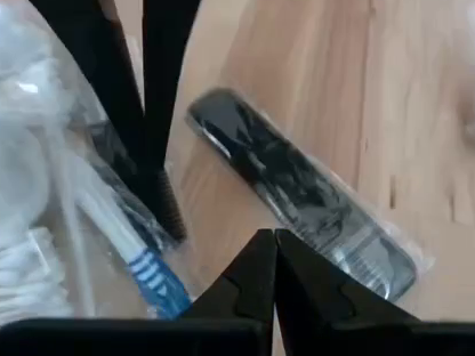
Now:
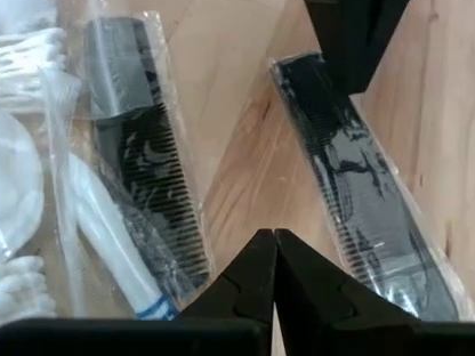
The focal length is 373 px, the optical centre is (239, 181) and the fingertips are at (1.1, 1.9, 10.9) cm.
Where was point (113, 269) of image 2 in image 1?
[107, 230]
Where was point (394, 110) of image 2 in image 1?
[340, 91]
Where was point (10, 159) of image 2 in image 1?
[23, 159]
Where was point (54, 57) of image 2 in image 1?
[52, 80]
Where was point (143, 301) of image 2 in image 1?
[131, 252]
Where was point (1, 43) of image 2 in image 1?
[10, 75]
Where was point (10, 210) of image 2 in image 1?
[24, 195]
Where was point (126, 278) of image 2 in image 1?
[117, 236]
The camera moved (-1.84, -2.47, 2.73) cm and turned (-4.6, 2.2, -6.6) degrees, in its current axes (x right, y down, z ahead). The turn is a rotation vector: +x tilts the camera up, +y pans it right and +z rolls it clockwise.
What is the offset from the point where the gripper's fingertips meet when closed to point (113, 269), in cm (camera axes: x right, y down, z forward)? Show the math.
In image 1: (107, 230)
Lens distortion: small
Corrected for the turn = (107, 230) rotated by (4.6, -2.2, 6.6) degrees = (88, 184)
Parallax in y = 184 - 269 = -85 px
Pixels from centre = 184 - 181 = 3 px
Depth = (focal length * move down - pixels from centre * move ahead) / parallax = (373 * (-2.47) - 3 * 2.73) / (-85) = (-921.31 - 8.19) / (-85) = -929.5 / (-85) = 10.9 cm
Right of the camera = (x - centre x) * depth / focal length = (113 - 239) * 10.9 / 373 = -3.7 cm
Down from the camera = (y - centre y) * depth / focal length = (269 - 181) * 10.9 / 373 = 2.6 cm
From the fingertips = (right, down, depth) - fingertips = (-3.7, 2.6, 10.9) - (1.1, 1.9, 10.9) = (-4.8, 0.7, 0.0) cm
Is that point where the fingertips would close? maybe
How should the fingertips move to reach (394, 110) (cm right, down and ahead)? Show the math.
In image 1: (340, 91)
Lens distortion: small
Corrected for the turn = (340, 91) rotated by (4.6, -2.2, 6.6) degrees = (338, 71)
Parallax in x = 338 - 394 = -56 px
Pixels from centre = 338 - 239 = 99 px
Depth = (focal length * move right - pixels from centre * move ahead) / parallax = (373 * (-1.84) - 99 * 2.73) / (-56) = (-686.32 - 270.27) / (-56) = -956.59 / (-56) = 17.1 cm
Right of the camera = (x - centre x) * depth / focal length = (394 - 239) * 17.1 / 373 = 7.1 cm
Down from the camera = (y - centre y) * depth / focal length = (110 - 181) * 17.1 / 373 = -3.3 cm
From the fingertips = (right, down, depth) - fingertips = (7.1, -3.3, 17.1) - (1.1, 1.9, 10.9) = (6.0, -5.2, 6.2) cm
Is that point where the fingertips would close? no
